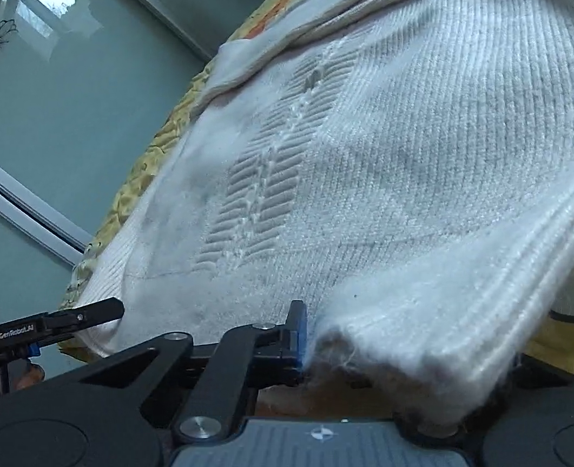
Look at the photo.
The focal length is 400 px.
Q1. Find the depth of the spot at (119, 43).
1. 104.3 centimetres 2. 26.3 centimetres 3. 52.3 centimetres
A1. 1

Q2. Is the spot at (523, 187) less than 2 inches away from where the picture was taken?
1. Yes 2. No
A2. 2

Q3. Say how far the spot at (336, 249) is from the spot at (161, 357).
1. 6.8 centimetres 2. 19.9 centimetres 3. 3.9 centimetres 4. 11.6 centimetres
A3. 4

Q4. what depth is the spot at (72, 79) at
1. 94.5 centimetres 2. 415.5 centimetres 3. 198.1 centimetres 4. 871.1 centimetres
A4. 1

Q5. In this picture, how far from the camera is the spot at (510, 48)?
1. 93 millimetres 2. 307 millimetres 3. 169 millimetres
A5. 3

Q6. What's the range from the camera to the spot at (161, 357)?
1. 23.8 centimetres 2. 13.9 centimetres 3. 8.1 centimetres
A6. 3

